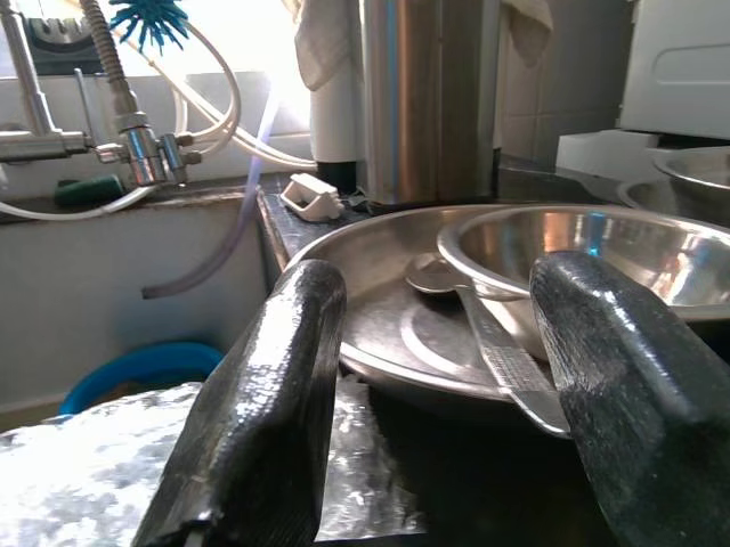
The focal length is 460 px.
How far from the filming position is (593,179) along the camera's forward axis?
0.465 m

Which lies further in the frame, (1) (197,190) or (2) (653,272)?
(1) (197,190)

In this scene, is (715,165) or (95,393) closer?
(715,165)

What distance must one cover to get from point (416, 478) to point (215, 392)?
0.291 feet

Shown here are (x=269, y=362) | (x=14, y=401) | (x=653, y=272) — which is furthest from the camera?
(x=14, y=401)

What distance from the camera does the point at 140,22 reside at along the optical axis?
347mm

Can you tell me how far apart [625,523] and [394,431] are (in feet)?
0.278

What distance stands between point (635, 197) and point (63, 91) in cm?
53.9

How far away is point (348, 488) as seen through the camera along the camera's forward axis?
0.114 m

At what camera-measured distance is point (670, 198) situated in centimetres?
25.3

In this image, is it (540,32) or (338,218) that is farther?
(540,32)

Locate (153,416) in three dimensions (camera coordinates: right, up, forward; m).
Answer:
(-0.060, -0.043, 0.128)

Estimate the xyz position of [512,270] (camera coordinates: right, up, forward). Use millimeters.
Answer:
(69, -2, 210)

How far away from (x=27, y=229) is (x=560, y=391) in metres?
0.549

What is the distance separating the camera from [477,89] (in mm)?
351

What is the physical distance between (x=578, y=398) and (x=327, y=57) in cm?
39.9

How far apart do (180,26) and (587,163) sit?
454mm

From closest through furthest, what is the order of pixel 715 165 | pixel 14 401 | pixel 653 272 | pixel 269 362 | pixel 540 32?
pixel 269 362 < pixel 653 272 < pixel 715 165 < pixel 540 32 < pixel 14 401

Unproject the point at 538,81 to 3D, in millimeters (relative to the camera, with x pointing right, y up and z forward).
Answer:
(236, 250, 605)

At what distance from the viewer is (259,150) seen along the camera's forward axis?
0.483 meters

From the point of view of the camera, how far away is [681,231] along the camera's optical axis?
0.193 m

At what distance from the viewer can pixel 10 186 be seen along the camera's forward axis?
1.542ft

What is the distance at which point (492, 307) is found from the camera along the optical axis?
0.556 feet
